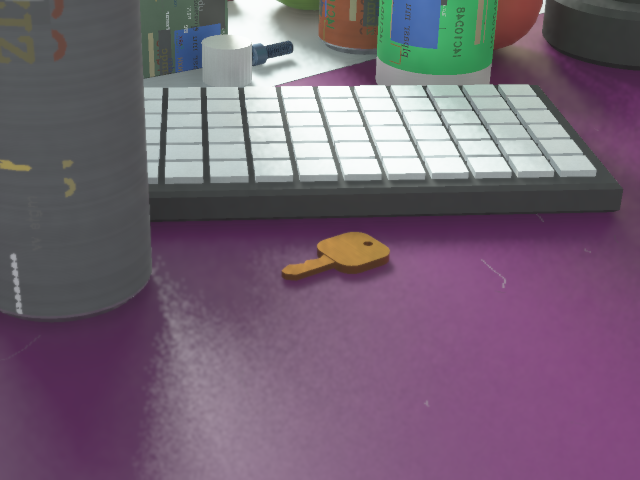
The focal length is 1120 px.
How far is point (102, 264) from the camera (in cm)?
38.9
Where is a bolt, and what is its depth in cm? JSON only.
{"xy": [270, 51], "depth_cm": 65.3}
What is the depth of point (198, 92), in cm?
56.1
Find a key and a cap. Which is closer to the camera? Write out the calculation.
Key: pixel (342, 256), depth ≈ 43.9 cm
Cap: pixel (226, 61), depth ≈ 61.0 cm
Comparison: 43.9 < 61.0
Closer: key
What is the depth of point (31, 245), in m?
0.378
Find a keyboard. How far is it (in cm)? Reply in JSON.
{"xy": [366, 153], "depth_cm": 49.7}
